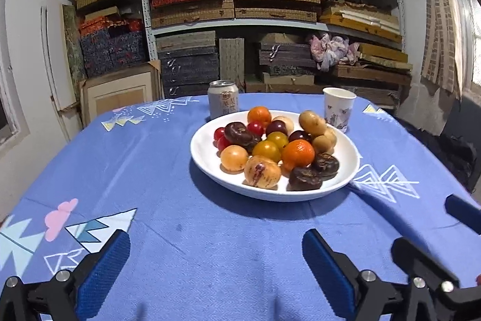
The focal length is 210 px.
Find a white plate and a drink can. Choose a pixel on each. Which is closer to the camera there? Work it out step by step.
White plate: at (204, 149), depth ≈ 32.2 cm
Drink can: at (223, 100), depth ≈ 40.7 cm
Compare the depths: 32.2 < 40.7
Closer to the camera: white plate
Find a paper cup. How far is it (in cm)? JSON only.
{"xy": [338, 108], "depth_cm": 35.3}
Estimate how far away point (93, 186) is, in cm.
30.4
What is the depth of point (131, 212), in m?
0.253
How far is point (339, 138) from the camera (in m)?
0.312
